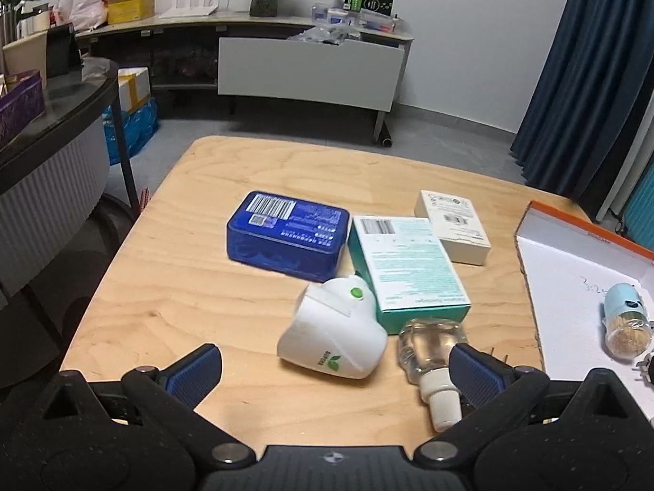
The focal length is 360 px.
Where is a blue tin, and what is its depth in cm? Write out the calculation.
Position in the image: (291, 236)
Opposite edges: (228, 221), (341, 248)
Apparent size = sqrt((341 - 228)**2 + (248 - 221)**2) = 116 px
Physical size ~ 9.0 cm
Distance from the camera = focal length * physical size / apparent size = 360 * 9.0 / 116 = 27.9 cm
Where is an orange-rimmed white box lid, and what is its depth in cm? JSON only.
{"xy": [573, 260], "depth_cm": 35.8}
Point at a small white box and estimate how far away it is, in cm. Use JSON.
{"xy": [452, 215], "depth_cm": 33.1}
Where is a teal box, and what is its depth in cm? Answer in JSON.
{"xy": [397, 253], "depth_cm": 26.9}
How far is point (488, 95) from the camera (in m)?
1.503
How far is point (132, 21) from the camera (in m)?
1.004
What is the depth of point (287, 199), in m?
0.295
